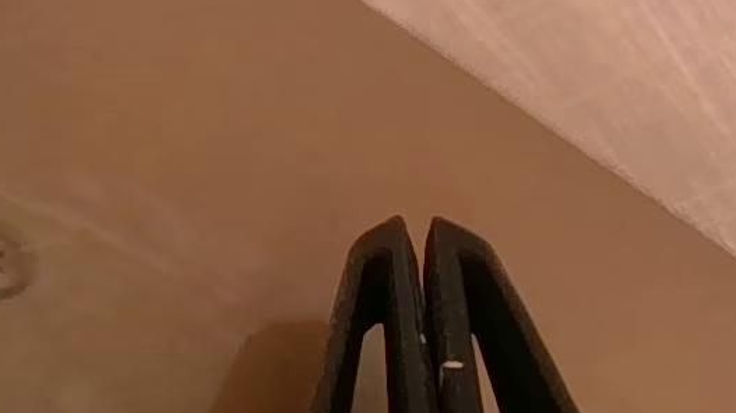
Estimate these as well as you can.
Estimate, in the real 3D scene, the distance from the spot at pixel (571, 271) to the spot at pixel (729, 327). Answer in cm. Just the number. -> 5.8
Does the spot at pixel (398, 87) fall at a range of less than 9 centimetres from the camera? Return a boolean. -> false
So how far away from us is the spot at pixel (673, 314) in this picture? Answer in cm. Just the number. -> 20.2
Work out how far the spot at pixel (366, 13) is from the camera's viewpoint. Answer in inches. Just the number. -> 7.4
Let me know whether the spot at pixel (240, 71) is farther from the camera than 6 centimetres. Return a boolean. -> true
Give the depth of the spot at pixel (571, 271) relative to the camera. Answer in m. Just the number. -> 0.185
